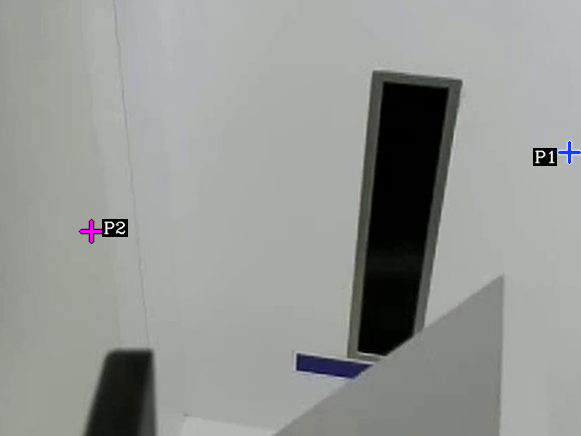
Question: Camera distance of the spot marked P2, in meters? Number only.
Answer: 0.824

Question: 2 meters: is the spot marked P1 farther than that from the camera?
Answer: No

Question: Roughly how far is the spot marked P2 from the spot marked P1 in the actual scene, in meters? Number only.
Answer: 0.395

